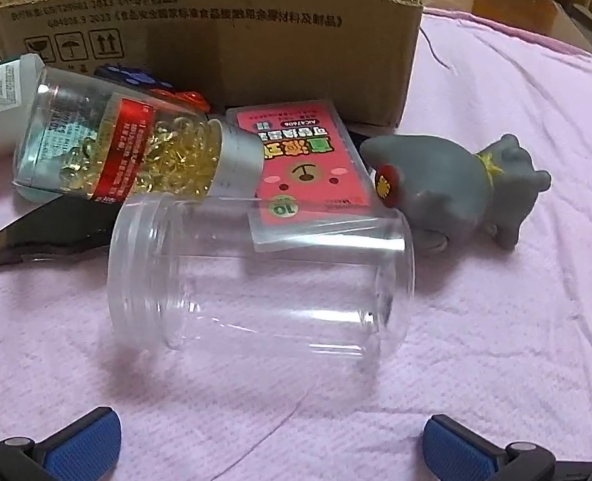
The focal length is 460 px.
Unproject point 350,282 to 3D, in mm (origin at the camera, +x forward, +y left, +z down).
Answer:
(149, -18, 13)

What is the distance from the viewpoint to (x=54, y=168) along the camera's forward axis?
14.7 centimetres

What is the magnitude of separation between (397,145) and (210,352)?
11.1cm

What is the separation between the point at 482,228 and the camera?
8.26 inches

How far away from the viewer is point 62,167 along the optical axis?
0.485ft

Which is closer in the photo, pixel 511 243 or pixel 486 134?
pixel 511 243

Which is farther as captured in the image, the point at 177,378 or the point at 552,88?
the point at 552,88

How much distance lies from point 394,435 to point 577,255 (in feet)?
0.444

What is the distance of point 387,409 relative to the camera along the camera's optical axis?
150 mm

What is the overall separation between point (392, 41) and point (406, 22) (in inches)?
0.48

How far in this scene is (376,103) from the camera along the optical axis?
23.5 centimetres

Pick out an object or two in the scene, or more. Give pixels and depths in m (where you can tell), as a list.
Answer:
- capsule bottle (132, 140): 0.151 m
- clear jar (258, 278)

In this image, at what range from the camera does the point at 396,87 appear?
0.226m

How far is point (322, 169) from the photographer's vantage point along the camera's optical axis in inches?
7.89

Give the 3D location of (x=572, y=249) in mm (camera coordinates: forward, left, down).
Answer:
(205, -138, 0)

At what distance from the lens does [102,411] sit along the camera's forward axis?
11.9cm

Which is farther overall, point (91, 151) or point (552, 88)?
point (552, 88)

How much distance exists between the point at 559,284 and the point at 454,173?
75 mm
